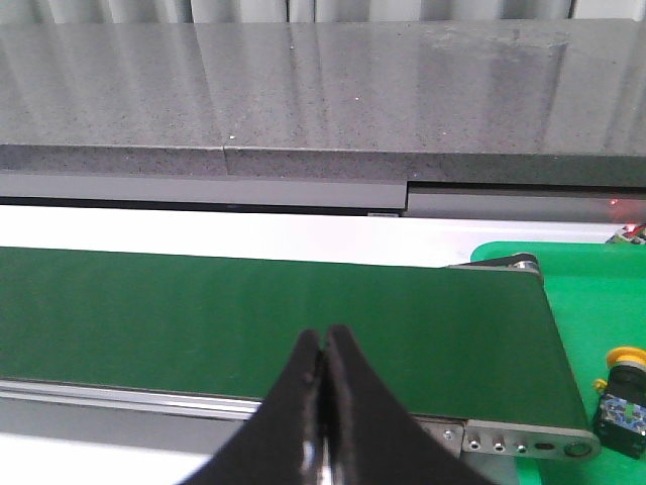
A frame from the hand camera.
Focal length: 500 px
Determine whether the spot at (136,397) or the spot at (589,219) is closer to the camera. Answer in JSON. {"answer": "spot at (136,397)"}
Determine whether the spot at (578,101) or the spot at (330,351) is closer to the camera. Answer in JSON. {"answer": "spot at (330,351)"}
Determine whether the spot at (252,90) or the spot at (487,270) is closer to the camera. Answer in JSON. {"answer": "spot at (487,270)"}
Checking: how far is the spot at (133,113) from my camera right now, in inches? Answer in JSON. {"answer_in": 26.8}
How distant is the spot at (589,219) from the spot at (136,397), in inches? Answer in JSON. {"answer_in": 21.2}
